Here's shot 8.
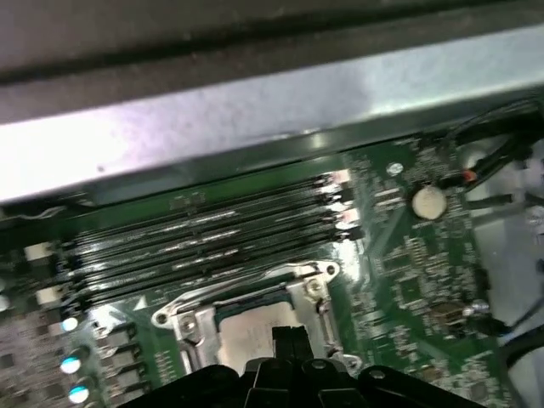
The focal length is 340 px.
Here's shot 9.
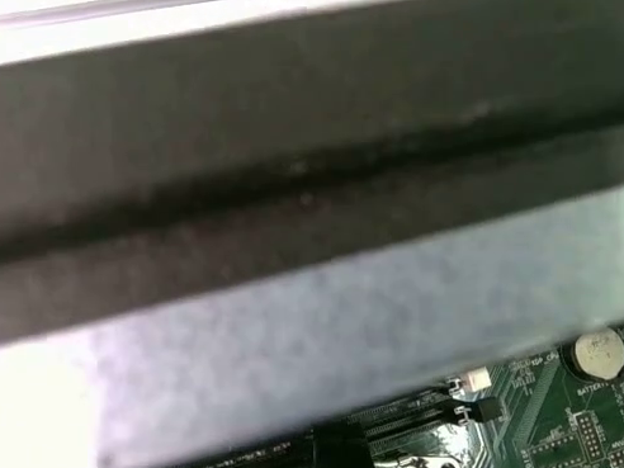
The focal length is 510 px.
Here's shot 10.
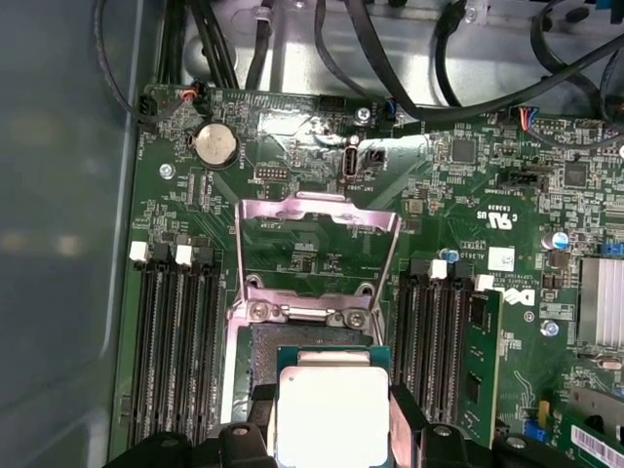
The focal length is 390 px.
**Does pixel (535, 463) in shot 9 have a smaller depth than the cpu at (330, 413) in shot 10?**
No.

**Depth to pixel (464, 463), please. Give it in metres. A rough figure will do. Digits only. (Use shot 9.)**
0.17

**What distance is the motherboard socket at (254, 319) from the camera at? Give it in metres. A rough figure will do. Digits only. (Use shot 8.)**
0.18

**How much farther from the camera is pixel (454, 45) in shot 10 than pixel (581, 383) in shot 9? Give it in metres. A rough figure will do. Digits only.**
0.03

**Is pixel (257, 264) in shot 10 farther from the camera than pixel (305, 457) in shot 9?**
Yes.

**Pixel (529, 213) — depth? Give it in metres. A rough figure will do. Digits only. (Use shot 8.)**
0.23

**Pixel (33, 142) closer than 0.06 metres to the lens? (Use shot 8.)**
Yes.

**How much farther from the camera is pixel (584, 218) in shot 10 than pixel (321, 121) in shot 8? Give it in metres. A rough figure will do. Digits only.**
0.16

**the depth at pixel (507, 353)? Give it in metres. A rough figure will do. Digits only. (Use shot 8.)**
0.19

